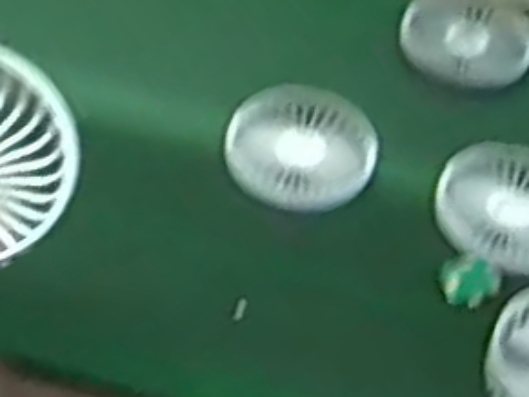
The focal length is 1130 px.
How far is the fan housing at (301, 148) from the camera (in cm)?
67.7
